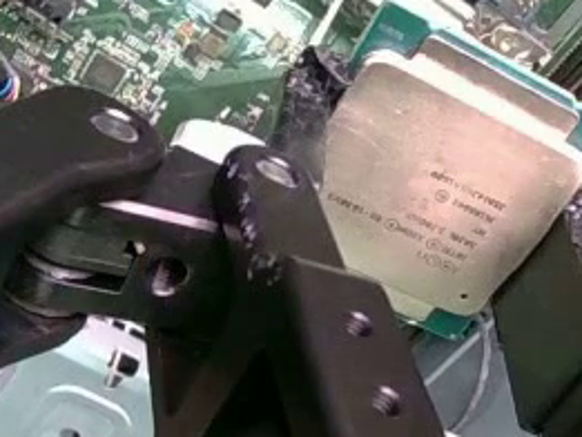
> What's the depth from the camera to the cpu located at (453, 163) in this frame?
6 inches
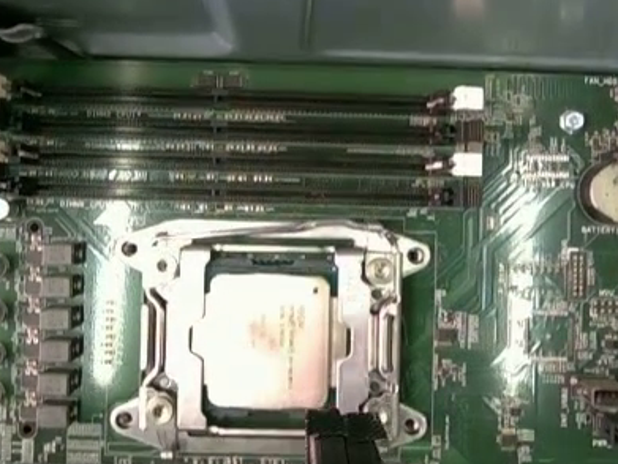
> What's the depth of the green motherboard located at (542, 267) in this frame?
8 inches
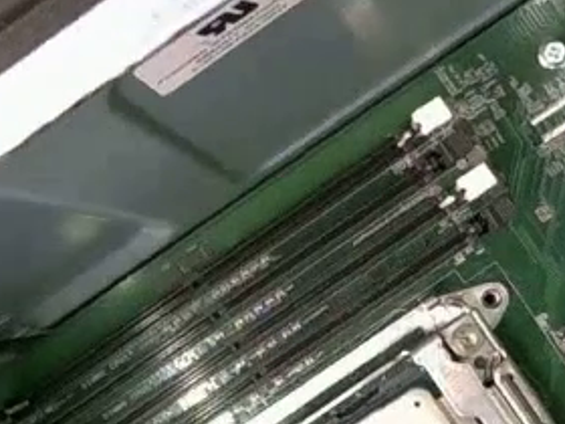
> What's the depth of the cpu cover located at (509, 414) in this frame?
8 inches
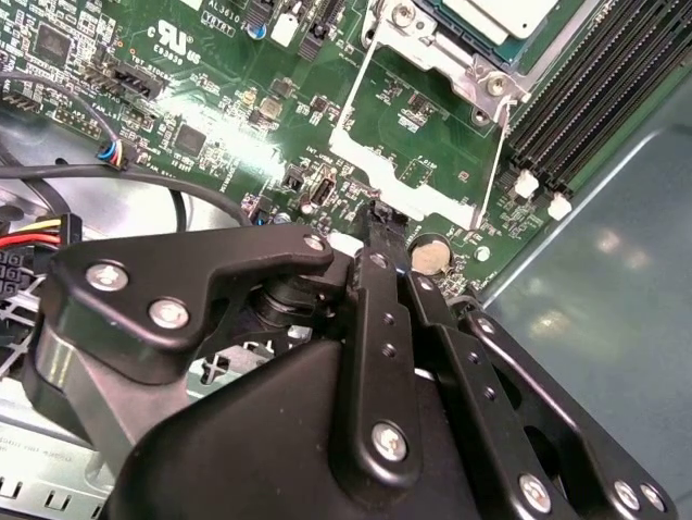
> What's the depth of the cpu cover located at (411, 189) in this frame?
8 inches
